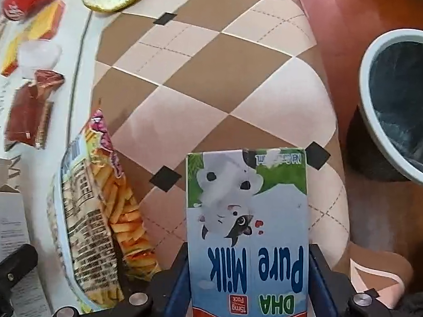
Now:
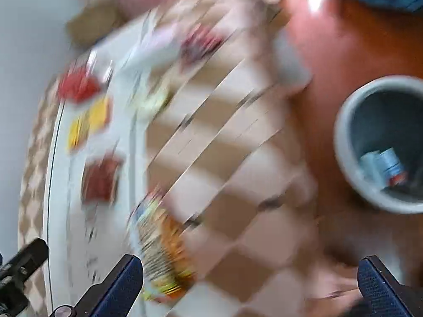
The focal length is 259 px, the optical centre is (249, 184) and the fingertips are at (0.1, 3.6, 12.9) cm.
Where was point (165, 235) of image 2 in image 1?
[111, 208]
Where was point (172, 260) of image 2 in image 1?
[126, 256]
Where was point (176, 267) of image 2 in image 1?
[132, 268]
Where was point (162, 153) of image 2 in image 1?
[120, 64]
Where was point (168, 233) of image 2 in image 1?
[116, 205]
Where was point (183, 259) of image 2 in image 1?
[144, 253]
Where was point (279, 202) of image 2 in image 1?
[326, 152]
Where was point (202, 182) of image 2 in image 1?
[182, 111]
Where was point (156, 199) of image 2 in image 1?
[96, 134]
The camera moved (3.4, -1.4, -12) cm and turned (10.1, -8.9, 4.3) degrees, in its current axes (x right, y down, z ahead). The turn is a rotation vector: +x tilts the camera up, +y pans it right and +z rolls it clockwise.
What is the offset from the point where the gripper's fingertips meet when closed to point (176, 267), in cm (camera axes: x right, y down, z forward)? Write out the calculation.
Same point in image 1: (132, 268)
Lens distortion: noticeable, but triangulation still works here
With the camera's turn undone = (132, 268) rotated by (-10.1, 8.9, -4.3) degrees = (179, 323)
Disparity in y = 323 − 267 = 56 px
Pixels from centre = 323 − 184 = 139 px
Depth = (focal length × move down − pixels from centre × move ahead) / disparity = (259 × (-1.4) − 139 × (-12)) / 56 = (-362.6 − (-1668)) / 56 = 1305.4 / 56 = 23.3 cm
Right of the camera ≈ -7.1 cm
Down from the camera ≈ 8.1 cm
From the fingertips = (right, down, depth) − fingertips = (-7.1, 8.1, 23.3) − (0.1, 3.6, 12.9) = (-7.2, 4.5, 10.4) cm
Would the fingertips close on that exact spot? no
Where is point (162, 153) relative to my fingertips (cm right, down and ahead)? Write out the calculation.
Same point in image 1: (120, 64)
Lens distortion: too large to triangulate
Depth ≈ 30.0 cm
Right of the camera ≈ -10.6 cm
Down from the camera ≈ -3.7 cm
From the fingertips = (right, down, depth) − fingertips = (-10.6, -3.7, 30.0) − (0.1, 3.6, 12.9) = (-10.7, -7.3, 17.1) cm
Would the fingertips close on that exact spot? no
